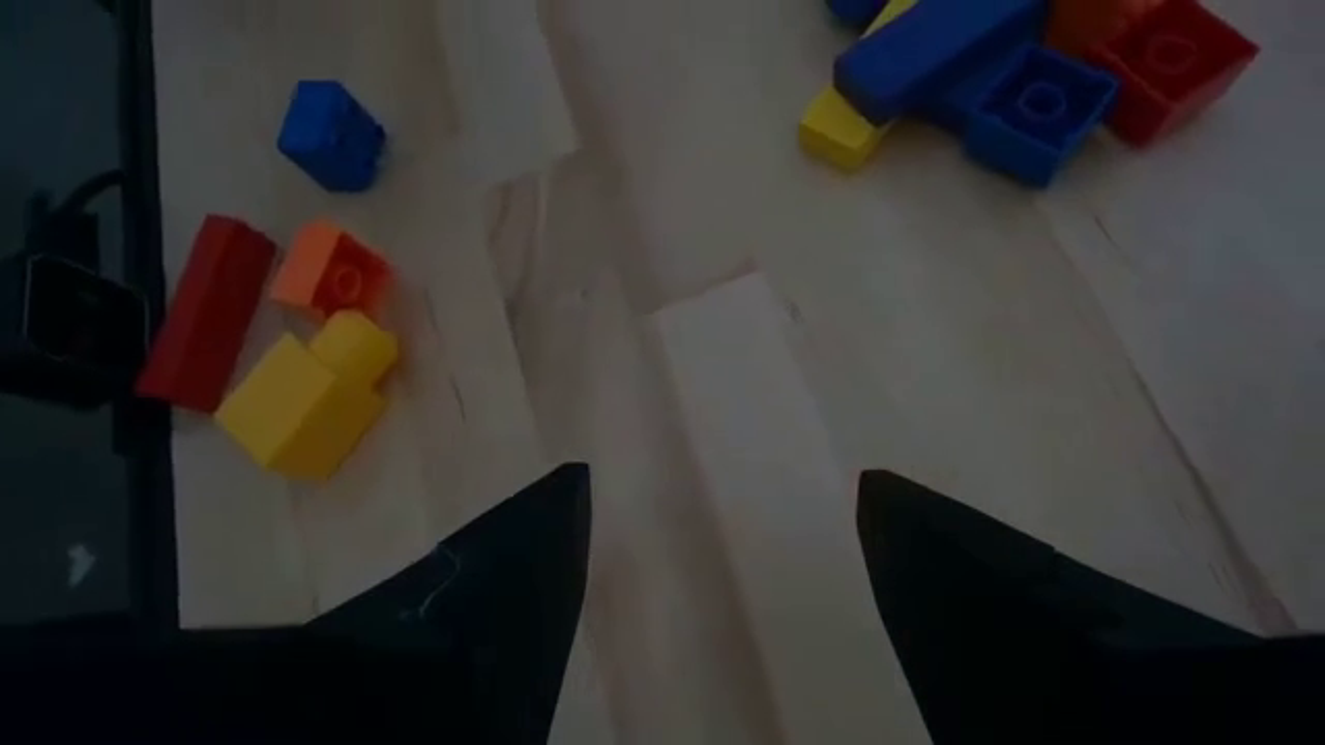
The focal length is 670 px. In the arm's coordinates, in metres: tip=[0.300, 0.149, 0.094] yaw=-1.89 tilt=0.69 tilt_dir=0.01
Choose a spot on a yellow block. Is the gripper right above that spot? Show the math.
Yellow block: at (311, 394)
Going straight down, the gripper lands at: (789, 531)
Error right in the picture ~ -0.154 m
Error up in the picture ~ 0.045 m
Picture right, in the arm's axes = (cos(yaw), sin(yaw)) = (cos(-1.89), sin(-1.89)) = (-0.314, -0.949)
Picture up, in the arm's axes = (-sin(yaw), cos(yaw)) = (0.949, -0.314)
Move = error right * picture right + error up * picture up = -0.154 * (-0.314, -0.949) + 0.045 * (0.949, -0.314) = (0.091, 0.132) m
Goal = tip + move = (0.300, 0.149) + (0.091, 0.132) = (0.391, 0.281) m
Length of the move = sqrt(0.091**2 + 0.132**2) = 0.160 m
Lined up (within 0.02 m)? 0.160 >= 0.02, so no
